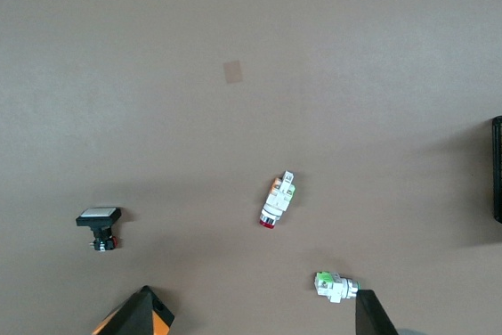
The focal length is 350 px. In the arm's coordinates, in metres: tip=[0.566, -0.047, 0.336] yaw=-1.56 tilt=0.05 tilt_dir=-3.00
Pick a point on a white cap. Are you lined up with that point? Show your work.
White cap: pixel (99, 223)
Where the gripper would land: (269, 178)
Offset right in the picture ≈ -0.234 m
Offset up in the picture ≈ -0.051 m
Picture right, in the arm's axes = (cos(yaw), sin(yaw)) = (cos(-1.56), sin(-1.56)) = (0.011, -1.000)
Picture up, in the arm's axes = (-sin(yaw), cos(yaw)) = (1.000, 0.011)
Move = offset right * picture right + offset up * picture up = -0.234 * (0.011, -1.000) + (-0.051) * (1.000, 0.011) = (-0.054, 0.233) m
New position = tip + move = (0.566, -0.047) + (-0.054, 0.233) = (0.512, 0.186) m
Length of the move = sqrt((-0.054)^2 + 0.233^2) = 0.239 m
Lined up (within 0.02 m)? 0.239 >= 0.02, so no
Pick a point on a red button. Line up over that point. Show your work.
Red button: pixel (277, 201)
Where the gripper would land: (269, 178)
Offset right in the picture ≈ 0.011 m
Offset up in the picture ≈ -0.026 m
Picture right, in the arm's axes = (cos(yaw), sin(yaw)) = (cos(-1.56), sin(-1.56)) = (0.011, -1.000)
Picture up, in the arm's axes = (-sin(yaw), cos(yaw)) = (1.000, 0.011)
Move = offset right * picture right + offset up * picture up = 0.011 * (0.011, -1.000) + (-0.026) * (1.000, 0.011) = (-0.026, -0.011) m
New position = tip + move = (0.566, -0.047) + (-0.026, -0.011) = (0.540, -0.058) m
Length of the move = sqrt((-0.026)^2 + (-0.011)^2) = 0.028 m
Lined up before moving (within 0.02 m)? 0.028 >= 0.02, so no
